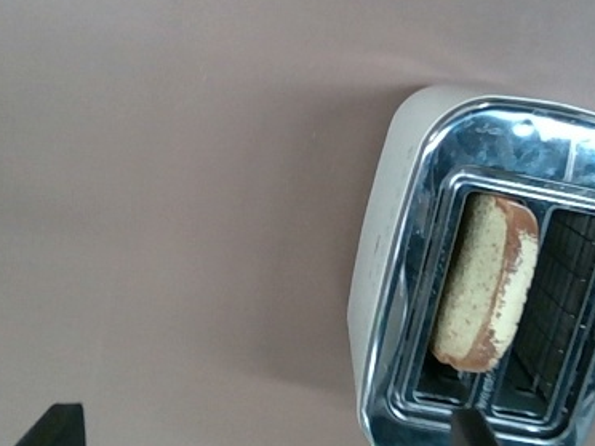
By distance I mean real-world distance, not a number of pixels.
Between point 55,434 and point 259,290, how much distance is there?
0.43m

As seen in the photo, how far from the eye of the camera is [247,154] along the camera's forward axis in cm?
53.3

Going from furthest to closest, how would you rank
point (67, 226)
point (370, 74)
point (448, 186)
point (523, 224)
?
point (67, 226) > point (370, 74) > point (448, 186) > point (523, 224)

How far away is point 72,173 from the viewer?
0.54 meters

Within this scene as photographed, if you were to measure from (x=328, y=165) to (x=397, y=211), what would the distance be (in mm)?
167

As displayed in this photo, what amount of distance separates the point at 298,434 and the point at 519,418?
0.26 metres

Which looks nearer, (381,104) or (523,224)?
(523,224)

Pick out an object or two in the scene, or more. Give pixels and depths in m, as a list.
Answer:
- bread [488,282]: 0.340 m
- chrome-topped toaster [391,243]: 0.375 m

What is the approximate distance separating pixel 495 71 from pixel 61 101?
0.37 metres

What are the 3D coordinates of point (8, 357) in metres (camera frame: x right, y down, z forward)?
(-0.268, 0.124, 0.585)

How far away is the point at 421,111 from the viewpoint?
411mm

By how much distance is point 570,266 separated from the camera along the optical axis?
400 millimetres

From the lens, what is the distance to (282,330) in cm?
57.3

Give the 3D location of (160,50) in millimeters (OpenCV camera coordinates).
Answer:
(-114, -144, 513)

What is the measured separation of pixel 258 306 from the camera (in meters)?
0.57

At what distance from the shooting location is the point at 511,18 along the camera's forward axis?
500 millimetres

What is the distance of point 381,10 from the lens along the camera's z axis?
19.72 inches

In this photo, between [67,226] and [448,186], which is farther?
[67,226]
